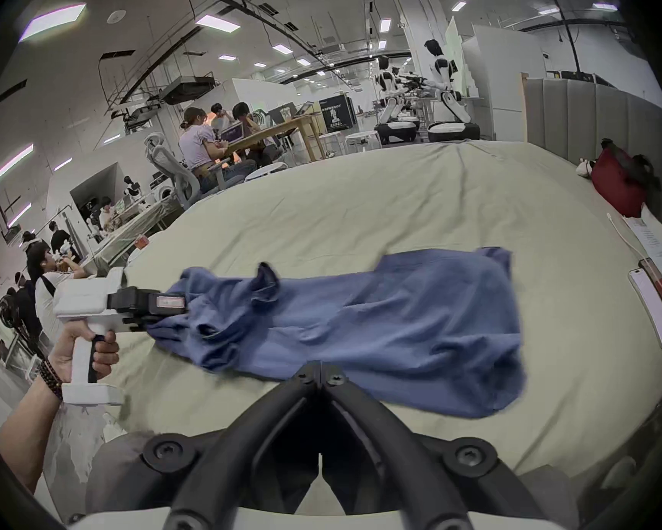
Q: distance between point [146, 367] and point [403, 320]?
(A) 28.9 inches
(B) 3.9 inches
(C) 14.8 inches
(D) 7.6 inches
(C)
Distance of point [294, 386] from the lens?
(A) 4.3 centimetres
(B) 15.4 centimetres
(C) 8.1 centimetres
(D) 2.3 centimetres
(C)
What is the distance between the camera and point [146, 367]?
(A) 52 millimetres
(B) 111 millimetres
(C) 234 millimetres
(C)
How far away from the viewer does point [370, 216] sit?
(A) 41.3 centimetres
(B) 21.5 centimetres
(A)
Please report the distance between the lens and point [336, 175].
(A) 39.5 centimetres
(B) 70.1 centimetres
(B)
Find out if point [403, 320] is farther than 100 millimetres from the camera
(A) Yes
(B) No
(A)
